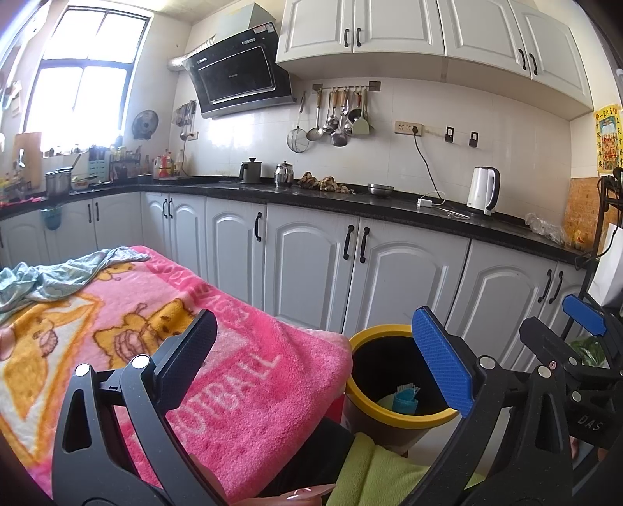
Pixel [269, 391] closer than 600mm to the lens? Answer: yep
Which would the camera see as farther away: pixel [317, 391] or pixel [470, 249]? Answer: pixel [470, 249]
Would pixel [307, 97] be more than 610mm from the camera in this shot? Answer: yep
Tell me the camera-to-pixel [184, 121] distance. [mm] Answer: 1853mm
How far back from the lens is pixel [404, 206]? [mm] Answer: 812mm
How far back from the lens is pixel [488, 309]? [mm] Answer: 664mm
